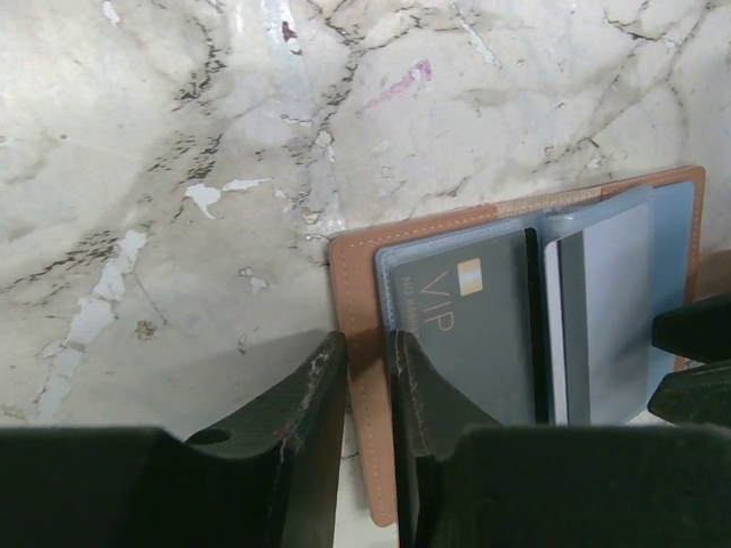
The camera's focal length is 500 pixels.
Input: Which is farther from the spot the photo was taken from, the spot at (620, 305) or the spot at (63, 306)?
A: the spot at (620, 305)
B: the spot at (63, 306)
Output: A
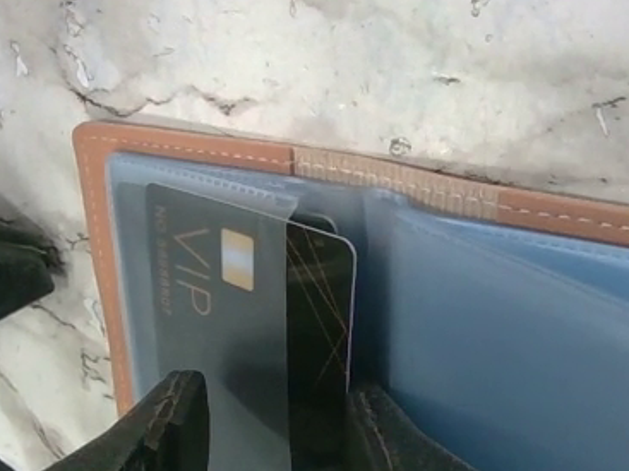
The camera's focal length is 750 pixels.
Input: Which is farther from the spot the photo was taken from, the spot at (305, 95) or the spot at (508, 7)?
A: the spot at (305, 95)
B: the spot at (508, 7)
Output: A
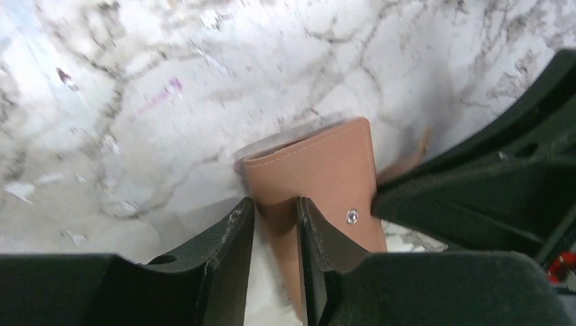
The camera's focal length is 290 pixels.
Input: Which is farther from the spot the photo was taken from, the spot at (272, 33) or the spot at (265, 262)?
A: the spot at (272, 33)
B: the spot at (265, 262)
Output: B
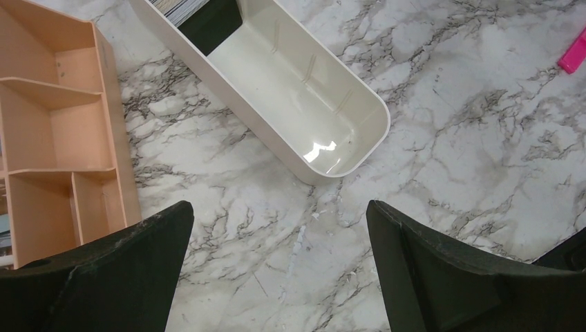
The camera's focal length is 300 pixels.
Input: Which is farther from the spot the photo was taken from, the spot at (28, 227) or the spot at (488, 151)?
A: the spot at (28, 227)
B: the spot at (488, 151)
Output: B
